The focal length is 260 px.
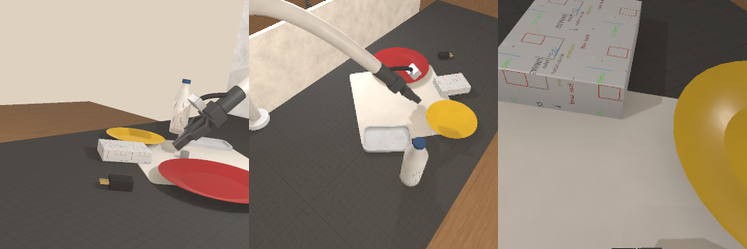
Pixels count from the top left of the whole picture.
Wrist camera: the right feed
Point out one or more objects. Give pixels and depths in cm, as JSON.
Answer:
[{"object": "box", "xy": [568, 53], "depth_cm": 18.9}]

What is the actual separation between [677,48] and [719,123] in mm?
107

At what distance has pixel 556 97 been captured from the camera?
185 mm

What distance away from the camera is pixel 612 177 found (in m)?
0.163

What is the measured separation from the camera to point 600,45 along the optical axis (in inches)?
7.82

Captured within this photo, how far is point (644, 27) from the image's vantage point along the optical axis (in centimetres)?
28.5

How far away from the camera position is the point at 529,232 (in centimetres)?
13.9

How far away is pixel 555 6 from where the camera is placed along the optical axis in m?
0.230

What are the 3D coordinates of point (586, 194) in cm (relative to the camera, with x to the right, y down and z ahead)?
(-2.1, 4.1, 15.4)

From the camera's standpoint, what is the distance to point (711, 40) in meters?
0.280

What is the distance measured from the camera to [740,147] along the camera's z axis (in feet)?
0.590

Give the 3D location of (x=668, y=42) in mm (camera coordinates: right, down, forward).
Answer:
(47, -84, 271)
